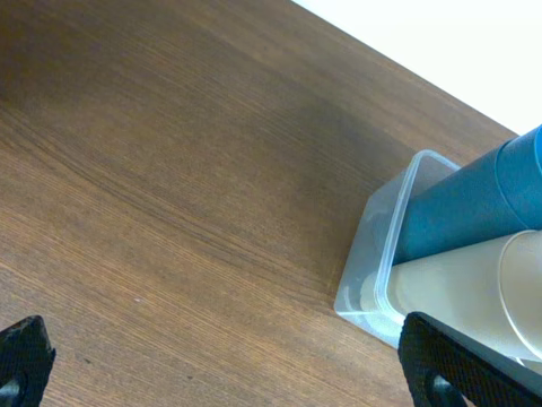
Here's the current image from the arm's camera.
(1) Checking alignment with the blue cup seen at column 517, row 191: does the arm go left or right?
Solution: That's right.
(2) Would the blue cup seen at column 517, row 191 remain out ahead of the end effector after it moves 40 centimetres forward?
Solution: Nope
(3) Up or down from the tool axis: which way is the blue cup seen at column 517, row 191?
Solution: Shift down.
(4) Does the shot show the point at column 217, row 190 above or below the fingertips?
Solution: In the shot, the point at column 217, row 190 is above the fingertips.
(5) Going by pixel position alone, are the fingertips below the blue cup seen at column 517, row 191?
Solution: Yep.
